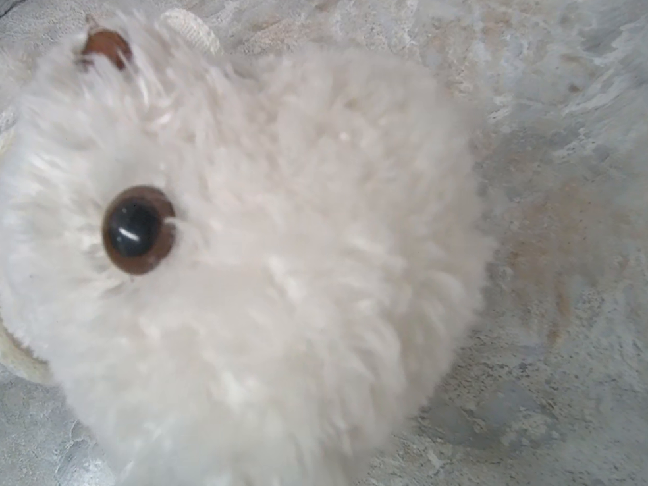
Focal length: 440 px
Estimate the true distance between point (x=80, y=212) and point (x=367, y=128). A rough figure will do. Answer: The direct distance between point (x=80, y=212) and point (x=367, y=128) works out to 6 cm.
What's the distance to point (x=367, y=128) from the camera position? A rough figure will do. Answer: Point (x=367, y=128) sits 8 cm from the camera.
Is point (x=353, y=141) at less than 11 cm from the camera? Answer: yes
